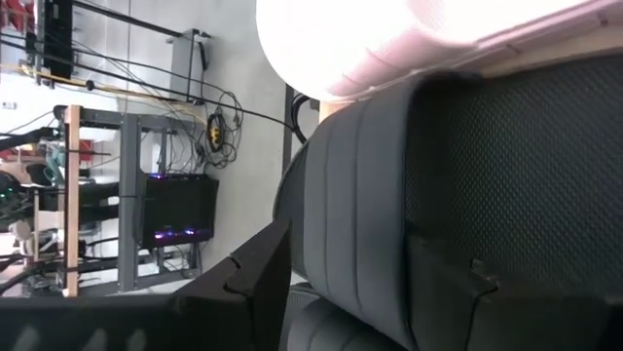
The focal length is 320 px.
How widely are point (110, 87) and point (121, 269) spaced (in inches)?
48.22

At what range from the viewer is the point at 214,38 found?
7.371ft

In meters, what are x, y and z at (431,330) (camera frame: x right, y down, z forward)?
(0.029, 0.037, 0.076)

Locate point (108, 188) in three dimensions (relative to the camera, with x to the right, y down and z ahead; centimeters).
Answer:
(-136.2, 6.8, 207.2)

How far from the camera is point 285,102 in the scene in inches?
65.14

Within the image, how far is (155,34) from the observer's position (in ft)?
9.443

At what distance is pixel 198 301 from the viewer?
39 mm

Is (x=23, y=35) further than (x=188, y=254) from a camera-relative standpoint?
No

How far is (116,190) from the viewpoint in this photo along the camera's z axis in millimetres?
2103

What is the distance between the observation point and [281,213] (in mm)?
158

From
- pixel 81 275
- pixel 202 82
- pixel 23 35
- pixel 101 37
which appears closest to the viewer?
pixel 23 35

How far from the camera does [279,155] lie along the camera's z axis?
1.702 m

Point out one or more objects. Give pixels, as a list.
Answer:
- black strap [370, 214]

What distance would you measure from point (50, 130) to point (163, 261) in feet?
3.793

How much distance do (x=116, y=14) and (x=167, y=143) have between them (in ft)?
2.986

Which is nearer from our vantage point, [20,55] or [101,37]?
[20,55]

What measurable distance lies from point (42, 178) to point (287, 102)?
1786mm

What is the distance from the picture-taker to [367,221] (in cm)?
10.0
